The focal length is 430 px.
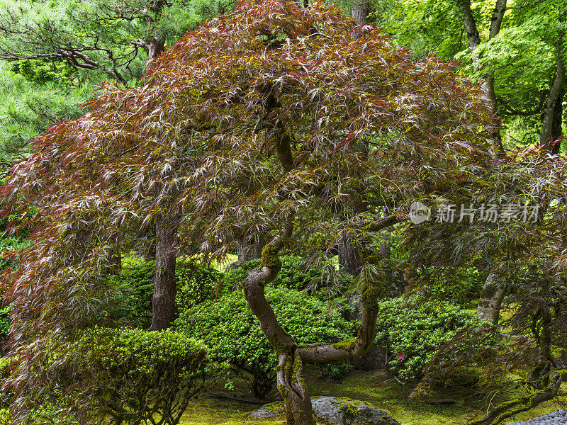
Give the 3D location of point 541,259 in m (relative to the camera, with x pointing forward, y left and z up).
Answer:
(2.91, -1.74, -0.32)

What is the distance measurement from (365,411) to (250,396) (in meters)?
1.90

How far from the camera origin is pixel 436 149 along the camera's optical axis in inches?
91.9

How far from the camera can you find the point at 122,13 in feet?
20.3

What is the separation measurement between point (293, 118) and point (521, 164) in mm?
1398

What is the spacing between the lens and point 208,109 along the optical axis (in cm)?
254

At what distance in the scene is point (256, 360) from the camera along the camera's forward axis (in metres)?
4.40

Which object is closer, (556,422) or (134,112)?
(134,112)

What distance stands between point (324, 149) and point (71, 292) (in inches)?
63.7

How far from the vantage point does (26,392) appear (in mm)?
2625

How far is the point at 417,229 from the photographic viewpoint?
125 inches

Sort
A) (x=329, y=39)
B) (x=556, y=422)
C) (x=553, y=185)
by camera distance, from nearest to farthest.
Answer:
(x=553, y=185), (x=329, y=39), (x=556, y=422)

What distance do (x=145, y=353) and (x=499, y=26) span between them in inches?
317

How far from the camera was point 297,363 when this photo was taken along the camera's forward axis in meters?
2.97

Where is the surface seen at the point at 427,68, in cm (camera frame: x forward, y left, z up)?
(280, -94, 94)

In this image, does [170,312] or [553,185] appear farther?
[170,312]

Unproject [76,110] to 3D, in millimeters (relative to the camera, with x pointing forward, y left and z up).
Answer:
(5395, 2583, 1281)

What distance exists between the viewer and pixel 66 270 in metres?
2.40

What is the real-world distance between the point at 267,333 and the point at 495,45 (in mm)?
6305

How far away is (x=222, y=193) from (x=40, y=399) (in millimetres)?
1691

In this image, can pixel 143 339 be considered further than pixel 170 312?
No

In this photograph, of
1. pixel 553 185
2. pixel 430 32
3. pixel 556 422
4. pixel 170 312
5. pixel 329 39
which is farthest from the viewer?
pixel 430 32

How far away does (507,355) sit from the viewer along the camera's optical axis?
3.41 m
